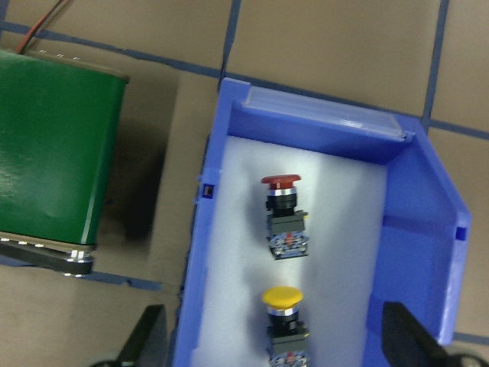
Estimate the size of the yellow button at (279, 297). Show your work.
Physical size ≈ 3.8 cm
Endpoints: (262, 297), (302, 297)
Size in the image = 302 - 262 = 40 px
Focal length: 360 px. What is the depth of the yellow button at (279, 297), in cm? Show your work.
Distance = focal length · physical size / size in the image = 360 · 3.8 / 40 = 34.2 cm
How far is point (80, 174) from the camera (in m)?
0.307
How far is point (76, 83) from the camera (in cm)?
30.8
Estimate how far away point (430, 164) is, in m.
0.307
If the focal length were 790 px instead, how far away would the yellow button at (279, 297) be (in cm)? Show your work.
Distance = focal length · physical size / size in the image = 790 · 3.8 / 40 = 75.0 cm
